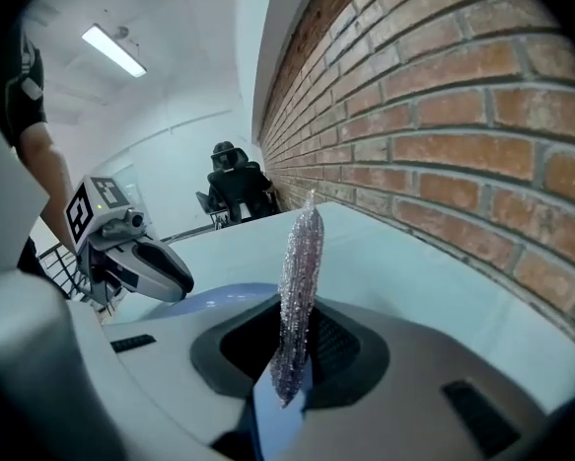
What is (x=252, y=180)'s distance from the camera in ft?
4.475

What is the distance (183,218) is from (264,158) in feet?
6.308

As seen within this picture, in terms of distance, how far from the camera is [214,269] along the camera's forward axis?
0.856ft

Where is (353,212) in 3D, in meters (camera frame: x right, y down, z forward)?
(0.178, -0.048, 0.382)

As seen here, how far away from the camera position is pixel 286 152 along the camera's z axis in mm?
920

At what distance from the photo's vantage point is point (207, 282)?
23.1cm

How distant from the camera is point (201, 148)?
2.270m

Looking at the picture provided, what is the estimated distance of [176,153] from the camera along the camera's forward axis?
217.7 cm

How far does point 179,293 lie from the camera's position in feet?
0.474

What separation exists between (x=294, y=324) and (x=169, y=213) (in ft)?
10.962

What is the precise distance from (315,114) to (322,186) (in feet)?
0.885

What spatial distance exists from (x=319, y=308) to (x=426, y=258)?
0.693ft

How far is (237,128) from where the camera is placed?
228.8cm

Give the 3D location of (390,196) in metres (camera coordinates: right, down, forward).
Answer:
(0.212, -0.069, 0.268)

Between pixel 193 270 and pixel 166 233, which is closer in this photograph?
pixel 193 270

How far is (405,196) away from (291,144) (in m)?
0.727

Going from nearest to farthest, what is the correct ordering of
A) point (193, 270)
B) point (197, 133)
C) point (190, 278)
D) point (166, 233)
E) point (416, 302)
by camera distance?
point (416, 302) → point (190, 278) → point (193, 270) → point (197, 133) → point (166, 233)

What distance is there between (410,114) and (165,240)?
12.094 ft

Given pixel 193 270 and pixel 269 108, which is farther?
pixel 269 108

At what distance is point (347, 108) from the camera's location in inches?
11.46

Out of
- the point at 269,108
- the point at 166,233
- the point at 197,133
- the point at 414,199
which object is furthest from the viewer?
the point at 166,233

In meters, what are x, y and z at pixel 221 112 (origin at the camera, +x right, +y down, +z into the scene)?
(-1.196, -2.091, 2.126)
